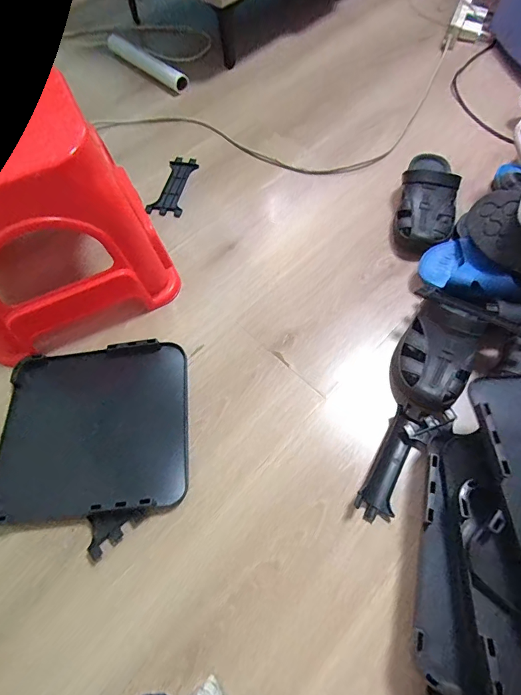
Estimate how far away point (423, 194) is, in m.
0.677
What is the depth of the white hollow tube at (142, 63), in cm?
99.3
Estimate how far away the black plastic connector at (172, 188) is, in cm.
80.5
